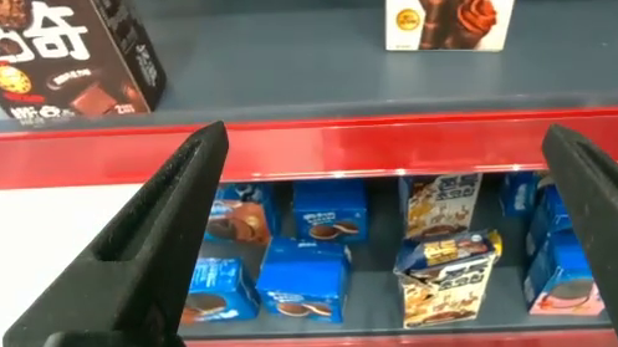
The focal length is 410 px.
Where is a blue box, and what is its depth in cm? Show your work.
Location: (301, 285)
Endpoints: (298, 316), (308, 242)
Span in pixels = sqrt((308 - 298)^2 + (316 - 242)^2) = 75 px
Real span ≈ 10.3 cm
Distance from the camera = focal length * real span / span in pixels = 410 * 10.3 / 75 = 56.3 cm
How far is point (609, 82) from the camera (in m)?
0.26
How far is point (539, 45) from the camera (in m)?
0.30
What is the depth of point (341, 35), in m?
0.32
